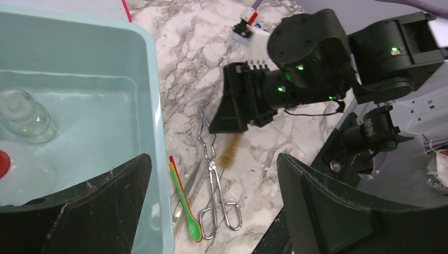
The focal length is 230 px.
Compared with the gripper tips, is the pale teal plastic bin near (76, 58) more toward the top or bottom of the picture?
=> Top
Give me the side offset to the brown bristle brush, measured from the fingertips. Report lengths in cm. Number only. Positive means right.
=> 1.5
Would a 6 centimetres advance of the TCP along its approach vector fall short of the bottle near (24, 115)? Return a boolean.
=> True
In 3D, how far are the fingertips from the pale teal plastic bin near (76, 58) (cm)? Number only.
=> 27.6
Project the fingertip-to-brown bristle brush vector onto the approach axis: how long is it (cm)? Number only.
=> 16.7
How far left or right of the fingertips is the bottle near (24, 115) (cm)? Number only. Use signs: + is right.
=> -22.4
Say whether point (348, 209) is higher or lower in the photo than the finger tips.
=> Lower
